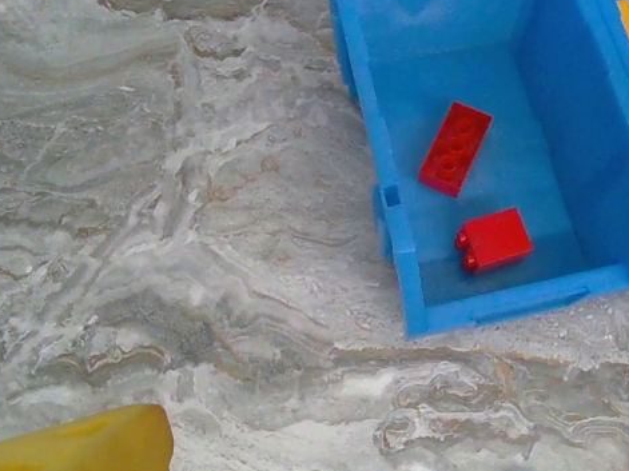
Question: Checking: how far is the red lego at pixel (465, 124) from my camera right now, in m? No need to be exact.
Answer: 0.39 m

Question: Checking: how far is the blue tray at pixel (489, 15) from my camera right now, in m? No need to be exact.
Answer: 0.40 m

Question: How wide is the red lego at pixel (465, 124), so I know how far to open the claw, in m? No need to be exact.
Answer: 0.03 m

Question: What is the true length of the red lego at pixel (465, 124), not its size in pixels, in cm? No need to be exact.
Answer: 7 cm

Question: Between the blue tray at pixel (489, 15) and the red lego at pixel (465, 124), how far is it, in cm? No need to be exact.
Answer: 9 cm

